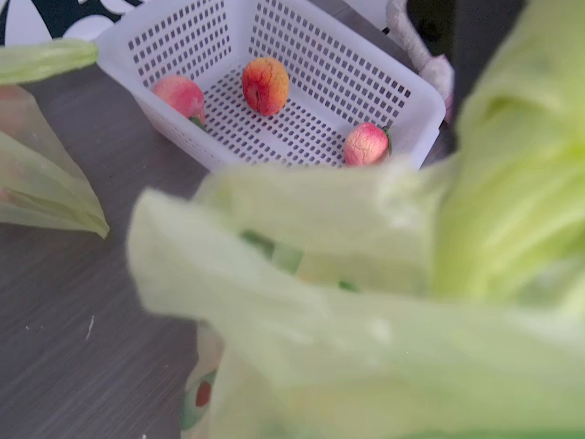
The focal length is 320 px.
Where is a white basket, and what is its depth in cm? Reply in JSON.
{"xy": [312, 36], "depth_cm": 43.8}
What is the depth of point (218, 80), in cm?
47.9
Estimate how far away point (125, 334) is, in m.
0.322
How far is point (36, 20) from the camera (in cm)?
43.2
